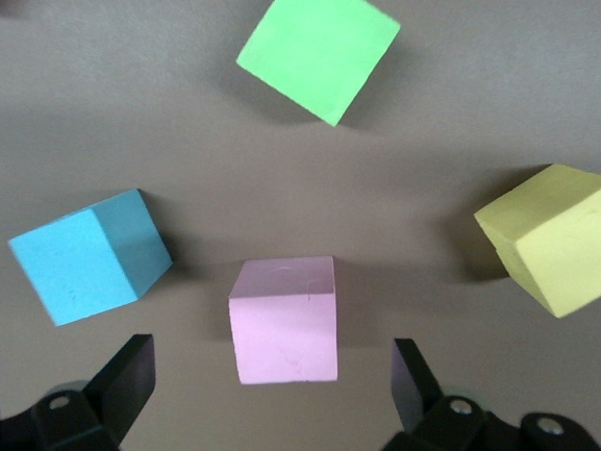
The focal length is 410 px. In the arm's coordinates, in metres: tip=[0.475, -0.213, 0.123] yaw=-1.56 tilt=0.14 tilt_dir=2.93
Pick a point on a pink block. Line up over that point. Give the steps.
Pink block: at (283, 320)
Going straight down, the gripper lands at: (290, 250)
Error right in the picture ~ -0.001 m
Error up in the picture ~ -0.023 m
Picture right, in the arm's axes = (cos(yaw), sin(yaw)) = (cos(-1.56), sin(-1.56)) = (0.011, -1.000)
Picture up, in the arm's axes = (-sin(yaw), cos(yaw)) = (1.000, 0.011)
Move = error right * picture right + error up * picture up = -0.001 * (0.011, -1.000) + (-0.023) * (1.000, 0.011) = (-0.023, 0.001) m
Target = tip + move = (0.475, -0.213) + (-0.023, 0.001) = (0.452, -0.212) m
Distance to move = sqrt((-0.023)**2 + 0.001**2) = 0.023 m
Lined up to begin with (within 0.02 m)? 0.023 >= 0.02, so no
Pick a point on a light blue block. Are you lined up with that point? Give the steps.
Light blue block: at (90, 254)
Going straight down, the gripper lands at: (290, 250)
Error right in the picture ~ -0.114 m
Error up in the picture ~ 0.018 m
Picture right, in the arm's axes = (cos(yaw), sin(yaw)) = (cos(-1.56), sin(-1.56)) = (0.011, -1.000)
Picture up, in the arm's axes = (-sin(yaw), cos(yaw)) = (1.000, 0.011)
Move = error right * picture right + error up * picture up = -0.114 * (0.011, -1.000) + 0.018 * (1.000, 0.011) = (0.017, 0.114) m
Target = tip + move = (0.475, -0.213) + (0.017, 0.114) = (0.492, -0.099) m
Distance to move = sqrt(0.017**2 + 0.114**2) = 0.115 m
Lined up (within 0.02 m)? 0.115 >= 0.02, so no
